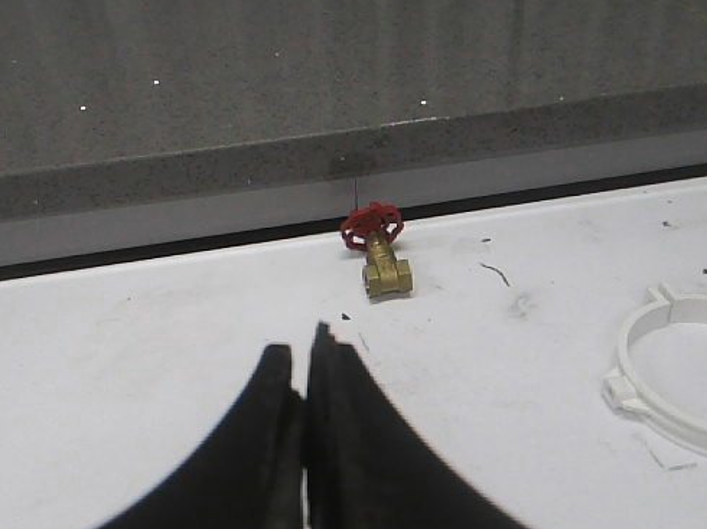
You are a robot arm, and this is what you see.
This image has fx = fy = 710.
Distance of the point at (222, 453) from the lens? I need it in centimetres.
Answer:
Its depth is about 8.5 centimetres.
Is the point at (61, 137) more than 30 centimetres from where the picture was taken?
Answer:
yes
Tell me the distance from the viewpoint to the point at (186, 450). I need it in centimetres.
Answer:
It's roughly 43.2 centimetres from the lens.
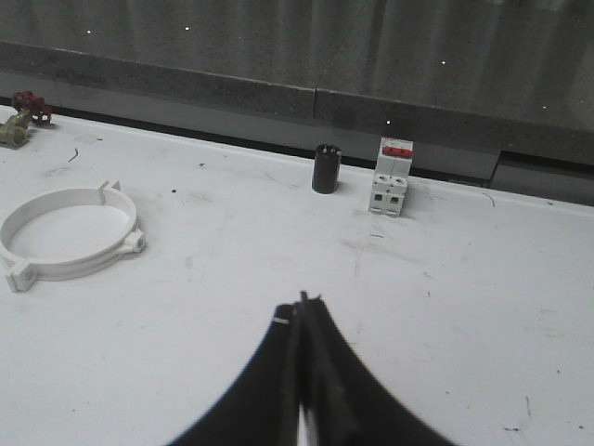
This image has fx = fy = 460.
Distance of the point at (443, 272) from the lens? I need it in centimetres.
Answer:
Its depth is about 44.3 centimetres.
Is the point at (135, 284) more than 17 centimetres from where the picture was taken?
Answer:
yes
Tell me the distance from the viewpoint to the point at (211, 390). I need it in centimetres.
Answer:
It's roughly 33.0 centimetres from the lens.
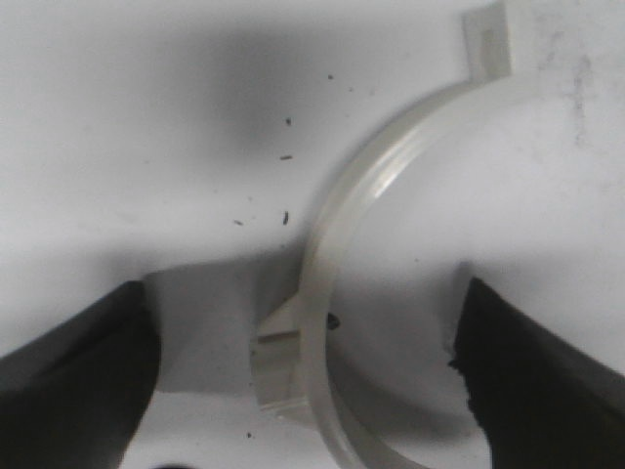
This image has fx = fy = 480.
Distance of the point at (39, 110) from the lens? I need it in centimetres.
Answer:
Its depth is about 11.0 centimetres.
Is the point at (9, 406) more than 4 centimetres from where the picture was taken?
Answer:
yes
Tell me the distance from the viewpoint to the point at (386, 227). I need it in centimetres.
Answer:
It's roughly 12.3 centimetres from the lens.
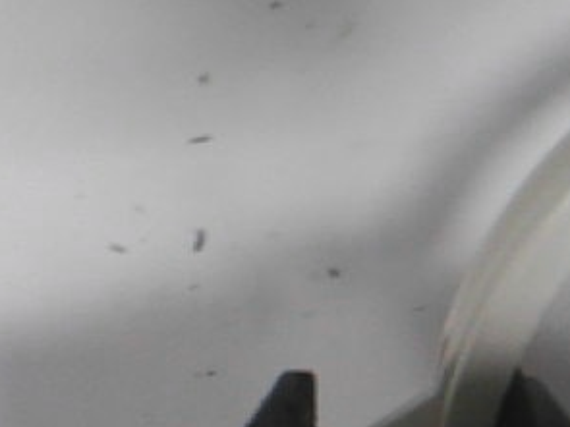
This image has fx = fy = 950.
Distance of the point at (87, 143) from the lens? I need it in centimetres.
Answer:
Its depth is about 14.2 centimetres.
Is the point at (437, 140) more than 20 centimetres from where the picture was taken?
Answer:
no
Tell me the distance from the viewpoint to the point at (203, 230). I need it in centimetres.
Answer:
It's roughly 14.4 centimetres from the lens.
